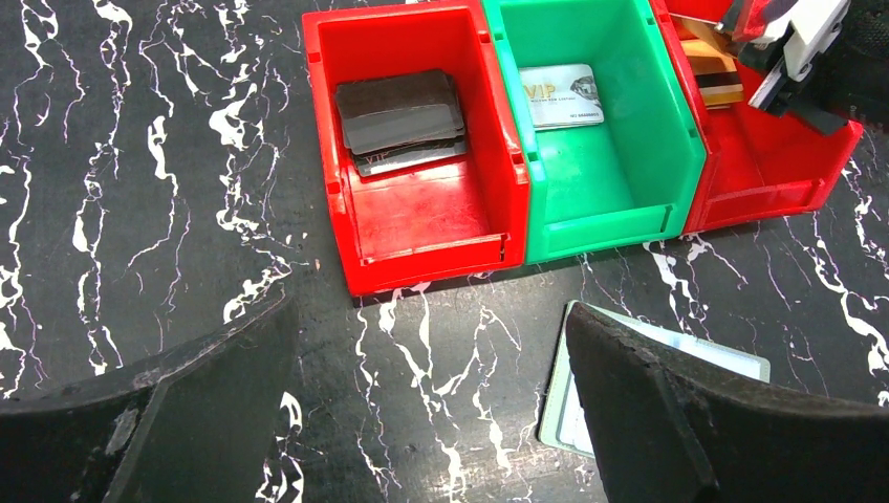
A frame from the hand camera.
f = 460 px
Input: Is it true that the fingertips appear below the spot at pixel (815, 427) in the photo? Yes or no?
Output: no
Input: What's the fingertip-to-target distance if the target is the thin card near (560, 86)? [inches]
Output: 11.7
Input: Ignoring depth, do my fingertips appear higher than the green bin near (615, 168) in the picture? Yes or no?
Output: no
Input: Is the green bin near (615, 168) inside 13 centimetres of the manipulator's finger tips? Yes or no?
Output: no
